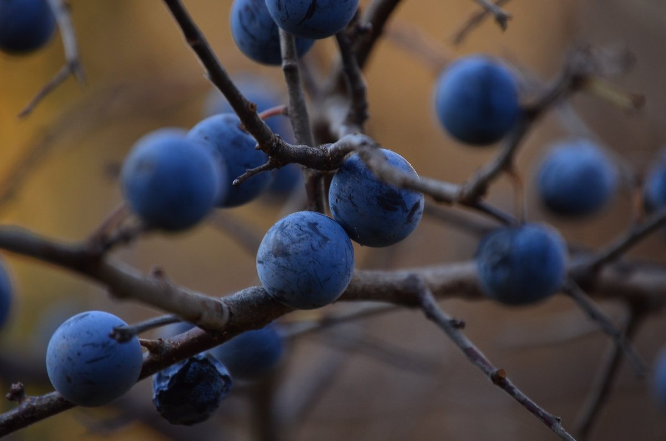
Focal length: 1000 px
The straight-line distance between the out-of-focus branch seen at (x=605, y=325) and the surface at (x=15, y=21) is 10.6 cm.
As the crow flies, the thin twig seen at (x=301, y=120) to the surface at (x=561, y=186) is 9.3 cm.
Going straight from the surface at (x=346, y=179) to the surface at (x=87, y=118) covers 11.4 cm.
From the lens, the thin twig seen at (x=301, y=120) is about 12.1 cm away.
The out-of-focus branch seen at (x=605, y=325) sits 14.9 cm from the camera.
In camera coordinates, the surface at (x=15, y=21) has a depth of 16.4 cm.
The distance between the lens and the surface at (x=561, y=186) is 19.9 cm.
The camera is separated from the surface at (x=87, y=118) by 21.6 cm.
